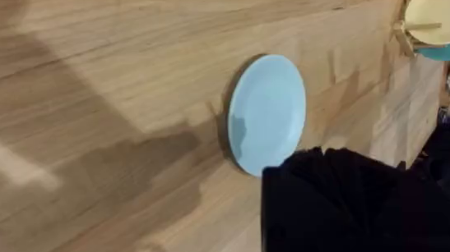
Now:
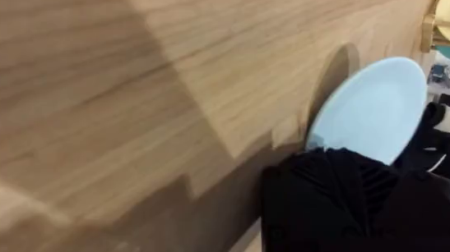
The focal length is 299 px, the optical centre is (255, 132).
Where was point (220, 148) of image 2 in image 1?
[118, 119]
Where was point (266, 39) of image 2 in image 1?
[147, 46]
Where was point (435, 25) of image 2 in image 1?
[406, 30]
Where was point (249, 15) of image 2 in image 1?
[125, 30]
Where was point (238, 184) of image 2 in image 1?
[147, 150]
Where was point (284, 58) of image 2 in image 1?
[173, 59]
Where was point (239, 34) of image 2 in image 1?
[118, 42]
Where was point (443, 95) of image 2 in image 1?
out of view
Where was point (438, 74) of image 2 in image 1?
out of view
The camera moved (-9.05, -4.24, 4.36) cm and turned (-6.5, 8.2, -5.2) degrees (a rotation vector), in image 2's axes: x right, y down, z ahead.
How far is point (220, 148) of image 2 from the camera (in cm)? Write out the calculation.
Match in image 1: (118, 119)
Lens distortion: small
Without the rotation = (118, 119) rotated by (6.5, -8.2, 5.2) degrees = (63, 66)
Disparity in x = 63 − 220 = -157 px
Pixels from centre = 63 − 255 = -192 px
Depth = (focal length × move right − pixels from centre × move ahead) ÷ disparity = (299 × (-9.05) − (-192) × 4.36) ÷ (-157) = (-2705.95 − (-837.12)) ÷ (-157) = -1868.83 ÷ (-157) = 11.9 cm
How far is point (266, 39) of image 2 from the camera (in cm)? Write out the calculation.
Match in image 1: (147, 46)
Lens distortion: small
Without the rotation = (147, 46) rotated by (6.5, -8.2, 5.2) degrees = (101, -12)
Disparity in x = 101 − 266 = -165 px
Pixels from centre = 101 − 255 = -154 px
Depth = (focal length × move right − pixels from centre × move ahead) ÷ disparity = (299 × (-9.05) − (-154) × 4.36) ÷ (-165) = (-2705.95 − (-671.44)) ÷ (-165) = -2034.51 ÷ (-165) = 12.3 cm
